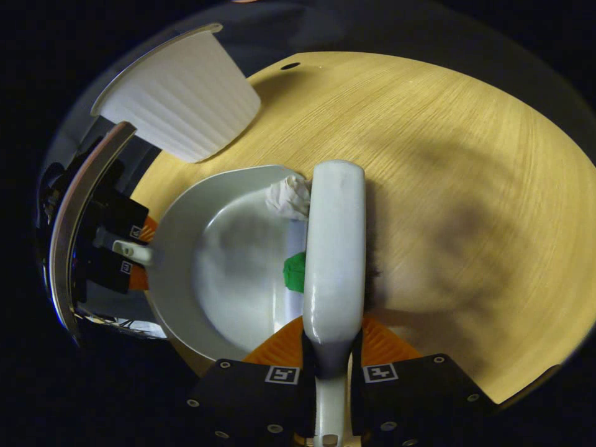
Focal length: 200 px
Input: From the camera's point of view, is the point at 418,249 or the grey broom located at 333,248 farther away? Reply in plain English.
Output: Of the grey broom located at 333,248 and the point at 418,249, the one with the larger depth is the point at 418,249.
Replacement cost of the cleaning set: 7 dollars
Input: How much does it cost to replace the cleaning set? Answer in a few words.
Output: 7 dollars
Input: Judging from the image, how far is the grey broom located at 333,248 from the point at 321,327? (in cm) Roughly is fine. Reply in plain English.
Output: Between the grey broom located at 333,248 and the point at 321,327, the distance is 5 centimeters.
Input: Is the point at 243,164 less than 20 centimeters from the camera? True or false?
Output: false
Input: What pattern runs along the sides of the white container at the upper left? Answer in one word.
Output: Ribbed
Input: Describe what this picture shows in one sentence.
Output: A robotic gripper holds a small brush over a pale grey dustpan containing crumpled white and green scraps, on a round wooden table with a white bin nearby.
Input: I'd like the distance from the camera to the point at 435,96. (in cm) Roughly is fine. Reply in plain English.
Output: Measured from the camera, the point at 435,96 is 18 centimeters away.
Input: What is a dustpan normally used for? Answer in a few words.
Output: Collecting swept-up dirt
